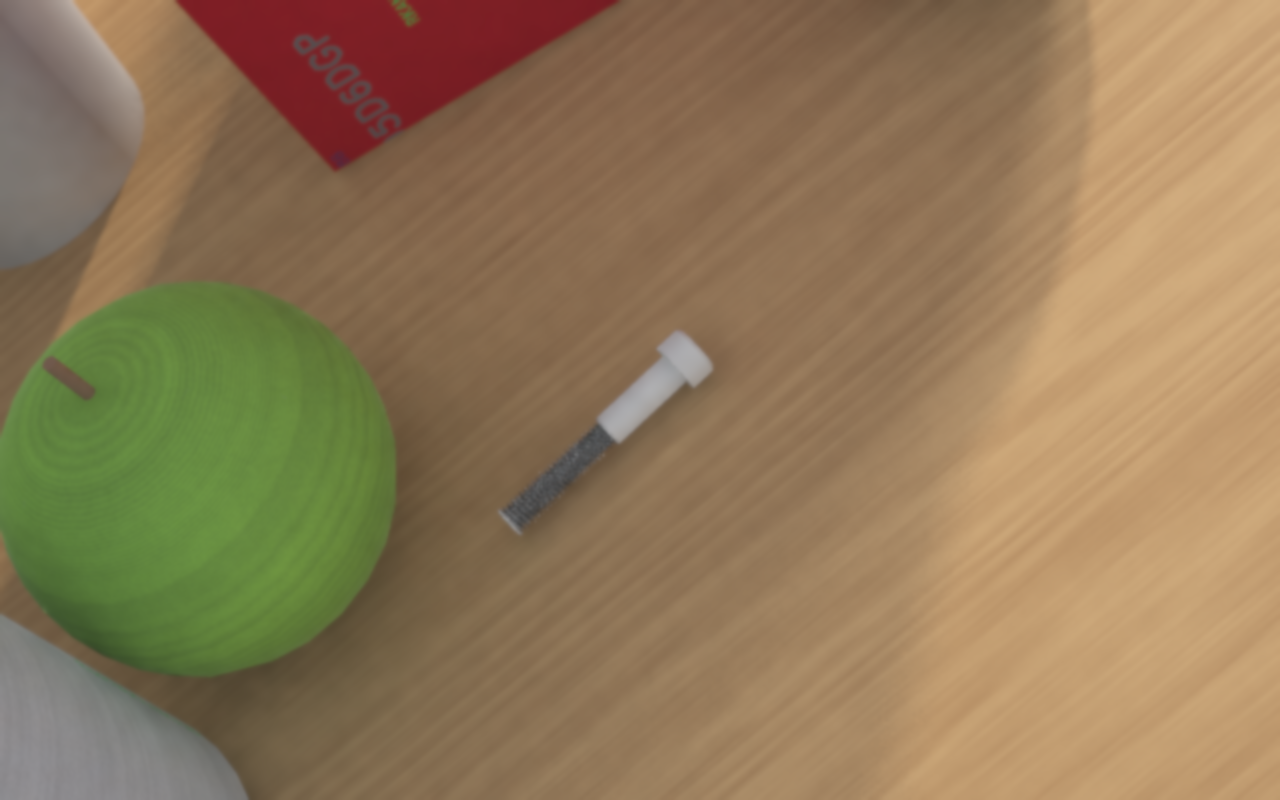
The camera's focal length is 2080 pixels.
<question>checking depth order, the bolt at [614, 425] or pixel [78, 117] nearer the camera?</question>
<answer>the bolt at [614, 425]</answer>
<question>For pixel [33, 442] and pixel [82, 104], whose distance to the camera is larger?</question>
<answer>pixel [82, 104]</answer>
<question>Depth check: is pixel [314, 309] in front of pixel [94, 482] from the camera's point of view? Reply YES or NO.</question>
<answer>NO</answer>
<question>At what distance from the camera does pixel [239, 663] appear?</question>
<answer>approximately 0.342 m</answer>
<question>How far does the camera sit from pixel [728, 131]?</question>
<answer>approximately 0.384 m</answer>
<question>How far is the bolt at [614, 425] from pixel [728, 131]?</question>
<answer>approximately 0.065 m</answer>
